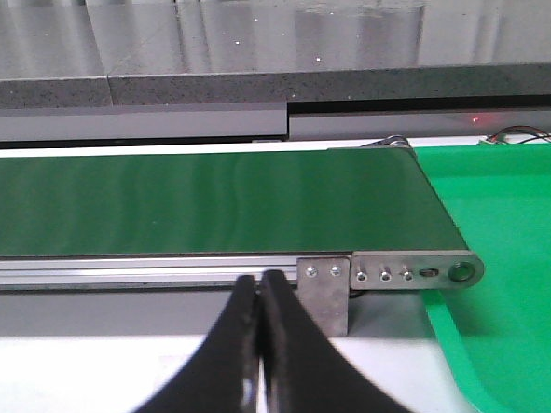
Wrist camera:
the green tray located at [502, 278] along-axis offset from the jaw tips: 213 millimeters.
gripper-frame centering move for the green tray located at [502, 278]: 186 millimeters right / 125 millimeters down.
